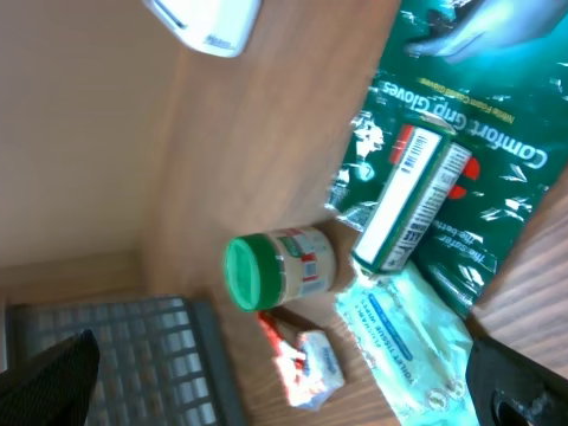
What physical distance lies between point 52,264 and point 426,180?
1.048 m

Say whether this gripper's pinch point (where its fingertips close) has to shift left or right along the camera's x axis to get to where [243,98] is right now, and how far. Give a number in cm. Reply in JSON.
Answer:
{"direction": "left", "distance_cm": 4.9}

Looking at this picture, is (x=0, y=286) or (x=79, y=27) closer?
(x=79, y=27)

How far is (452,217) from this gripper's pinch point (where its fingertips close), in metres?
0.180

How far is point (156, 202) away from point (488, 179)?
0.716 metres

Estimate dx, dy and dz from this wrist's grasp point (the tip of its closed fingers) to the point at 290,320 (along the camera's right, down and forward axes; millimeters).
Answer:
(8, 84, 332)

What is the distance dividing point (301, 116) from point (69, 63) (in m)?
0.423

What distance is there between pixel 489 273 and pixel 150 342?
0.470 metres

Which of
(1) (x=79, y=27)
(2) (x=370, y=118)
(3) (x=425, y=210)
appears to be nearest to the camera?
(3) (x=425, y=210)

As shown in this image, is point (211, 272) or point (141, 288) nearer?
point (211, 272)

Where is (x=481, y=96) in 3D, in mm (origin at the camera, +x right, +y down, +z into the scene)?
(111, -66, 215)

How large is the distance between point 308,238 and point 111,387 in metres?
0.347

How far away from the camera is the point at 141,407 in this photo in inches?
19.39

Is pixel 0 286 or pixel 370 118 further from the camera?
pixel 0 286

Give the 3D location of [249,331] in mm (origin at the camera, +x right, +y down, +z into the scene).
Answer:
(-47, 160, 516)

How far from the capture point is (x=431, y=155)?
0.687 feet

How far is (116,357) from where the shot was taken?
51.1 cm

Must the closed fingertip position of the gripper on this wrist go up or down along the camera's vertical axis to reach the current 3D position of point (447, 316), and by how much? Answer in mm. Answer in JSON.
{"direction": "down", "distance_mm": 31}

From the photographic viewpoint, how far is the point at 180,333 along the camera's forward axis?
574mm

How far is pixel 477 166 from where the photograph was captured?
0.223 m

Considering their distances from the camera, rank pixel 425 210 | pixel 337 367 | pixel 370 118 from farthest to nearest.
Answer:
1. pixel 337 367
2. pixel 370 118
3. pixel 425 210

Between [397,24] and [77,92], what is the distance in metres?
0.561

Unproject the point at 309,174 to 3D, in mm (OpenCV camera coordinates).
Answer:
(25, -37, 373)

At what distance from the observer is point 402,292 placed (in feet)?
0.831

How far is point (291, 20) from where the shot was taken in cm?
37.3

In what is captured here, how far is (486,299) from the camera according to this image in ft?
0.778

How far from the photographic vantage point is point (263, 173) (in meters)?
0.446
